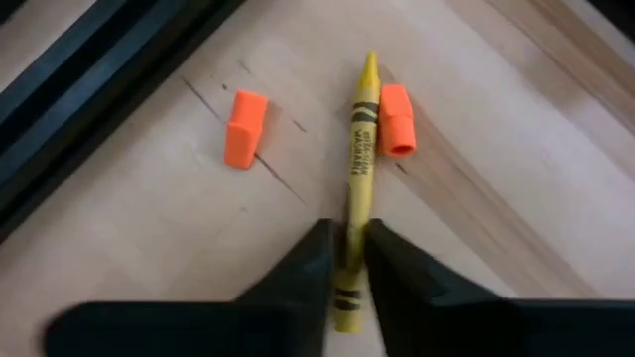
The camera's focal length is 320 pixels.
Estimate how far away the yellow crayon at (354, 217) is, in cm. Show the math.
True size: about 8.4 cm
Endpoints: (346, 331), (368, 53)
Apparent size = sqrt((368 - 346)^2 + (331 - 53)^2) = 279 px
Depth = focal length * true size / apparent size = 320 * 8.4 / 279 = 9.6 cm
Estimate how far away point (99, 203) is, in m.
0.102
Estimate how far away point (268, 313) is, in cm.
3.5
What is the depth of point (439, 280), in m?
0.066
